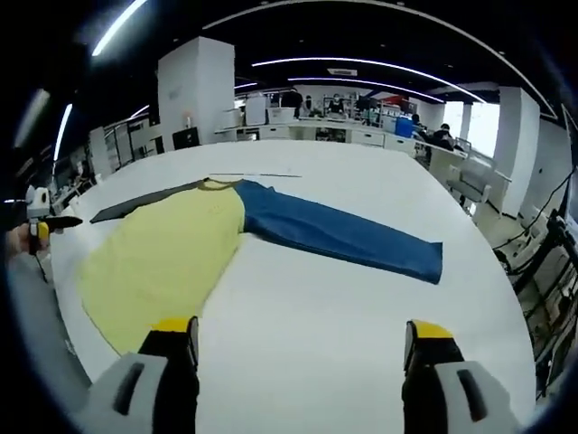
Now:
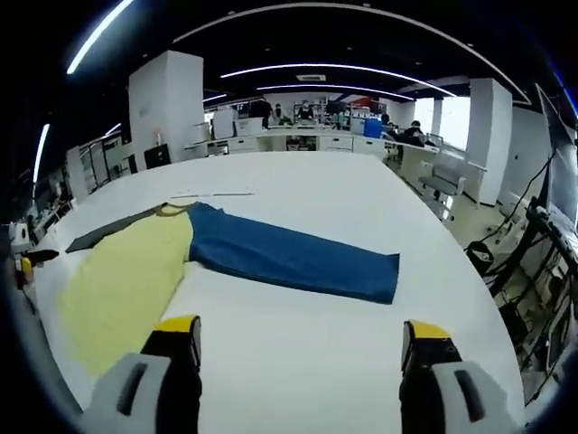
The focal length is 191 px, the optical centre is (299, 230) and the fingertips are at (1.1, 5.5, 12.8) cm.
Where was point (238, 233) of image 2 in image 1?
[293, 210]
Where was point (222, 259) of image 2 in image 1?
[280, 231]
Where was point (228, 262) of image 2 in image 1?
[286, 235]
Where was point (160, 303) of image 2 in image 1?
[213, 271]
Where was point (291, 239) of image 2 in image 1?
[344, 219]
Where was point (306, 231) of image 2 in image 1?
[356, 213]
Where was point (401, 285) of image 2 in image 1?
[445, 270]
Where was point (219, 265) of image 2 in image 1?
[278, 237]
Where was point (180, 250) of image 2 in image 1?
[234, 220]
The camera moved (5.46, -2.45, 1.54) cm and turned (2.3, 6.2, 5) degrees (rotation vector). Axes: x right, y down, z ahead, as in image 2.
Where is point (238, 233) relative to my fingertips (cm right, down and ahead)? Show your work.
Same point in image 1: (293, 210)
Lens distortion: small
Without the rotation = (293, 210) rotated by (-2.3, -6.2, -5) degrees = (271, 219)
Shift in x = 271 - 238 = 33 px
Pixels from centre = 271 - 299 = -28 px
Depth = (focal length × move right - pixels from centre × move ahead) / shift = (191 × 5.46 - (-28) × 1.54) / 33 = (1042.86 - (-43.12)) / 33 = 1085.98 / 33 = 32.9 cm
Right of the camera ≈ -10.8 cm
Down from the camera ≈ 0.5 cm
Offset = (right, down, depth) - fingertips = (-10.8, 0.5, 32.9) - (1.1, 5.5, 12.8) = (-11.9, -5.0, 20.1) cm
If I closed now, would that point be between the fingertips? no
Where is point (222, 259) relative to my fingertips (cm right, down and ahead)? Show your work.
Same point in image 1: (280, 231)
Lens distortion: too large to triangulate
Depth by eye ≈ 26.0 cm
Right of the camera ≈ -11.1 cm
Down from the camera ≈ 4.1 cm
Offset = (right, down, depth) - fingertips = (-11.1, 4.1, 26.0) - (1.1, 5.5, 12.8) = (-12.2, -1.4, 13.2) cm
If I closed now, would that point be between the fingertips? no
